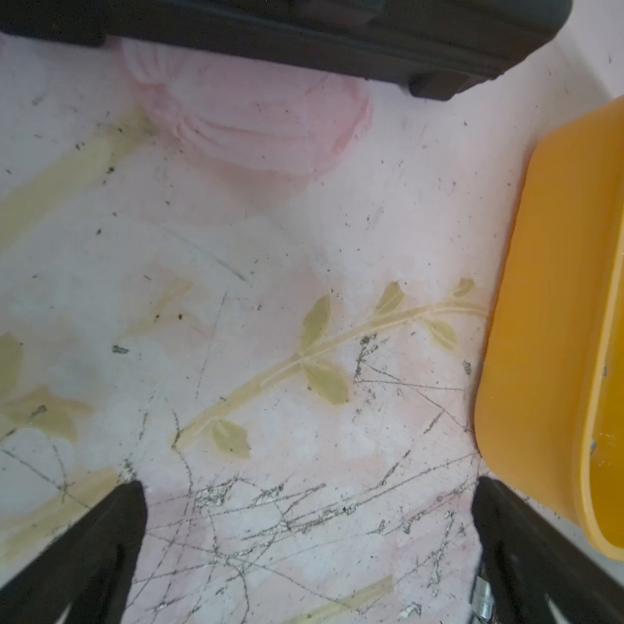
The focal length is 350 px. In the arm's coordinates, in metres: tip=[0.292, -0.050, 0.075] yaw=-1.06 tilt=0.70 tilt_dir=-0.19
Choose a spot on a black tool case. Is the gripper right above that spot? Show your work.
Black tool case: at (303, 32)
Spot straight below the gripper: (243, 439)
Error right in the picture ≈ 0.008 m
Error up in the picture ≈ 0.140 m
Picture right, in the arm's axes = (cos(yaw), sin(yaw)) = (cos(-1.06), sin(-1.06)) = (0.489, -0.872)
Picture up, in the arm's axes = (-sin(yaw), cos(yaw)) = (0.872, 0.489)
Move = error right · picture right + error up · picture up = 0.008 · (0.489, -0.872) + 0.140 · (0.872, 0.489) = (0.126, 0.061) m
New position = tip + move = (0.292, -0.050) + (0.126, 0.061) = (0.418, 0.011) m
Distance to move = √(0.126² + 0.061²) = 0.140 m
Lined up (within 0.02 m)? 0.140 ≥ 0.02, so no
